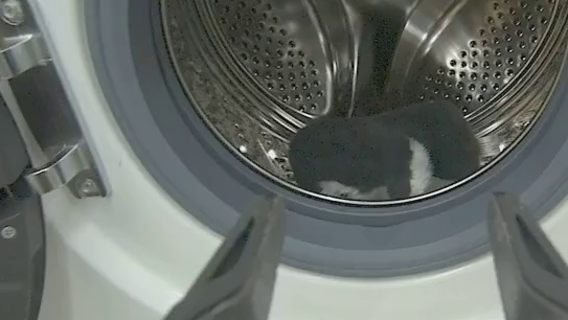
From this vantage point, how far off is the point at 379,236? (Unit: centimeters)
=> 40.9 centimeters.
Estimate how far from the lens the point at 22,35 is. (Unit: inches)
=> 13.8 inches.
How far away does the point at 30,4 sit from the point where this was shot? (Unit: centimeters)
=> 34.3 centimeters.
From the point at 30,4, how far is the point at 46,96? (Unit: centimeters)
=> 5.9 centimeters.
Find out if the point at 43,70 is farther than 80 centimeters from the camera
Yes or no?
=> No.
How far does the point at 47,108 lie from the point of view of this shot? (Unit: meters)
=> 0.375 meters.
